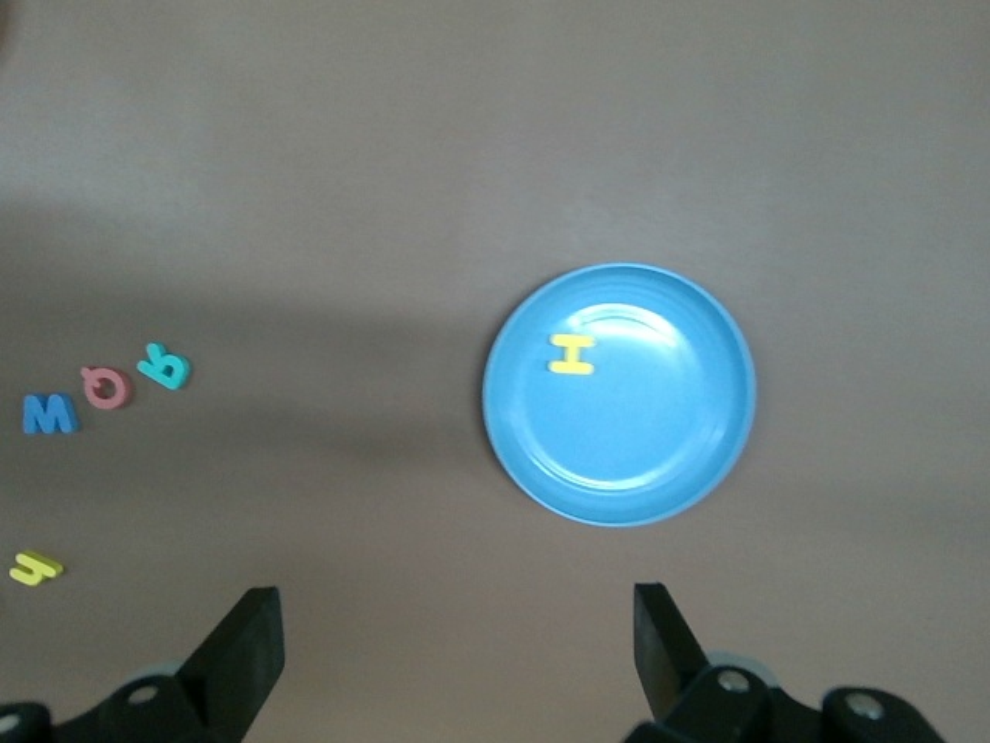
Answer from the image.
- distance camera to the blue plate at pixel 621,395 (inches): 18
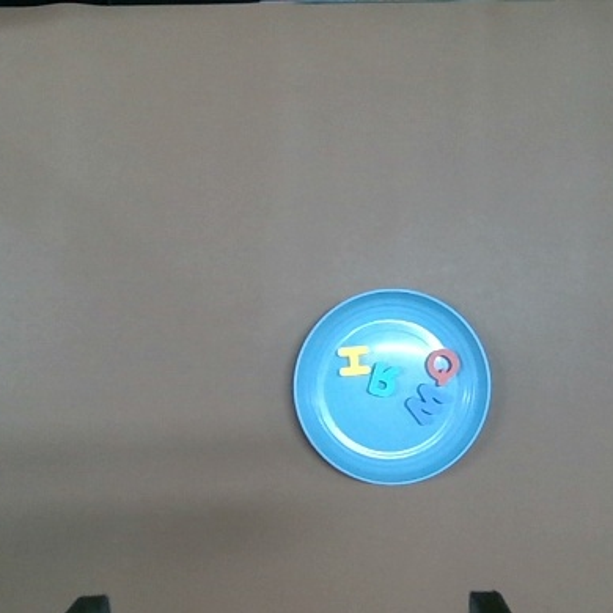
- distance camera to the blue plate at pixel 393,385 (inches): 25
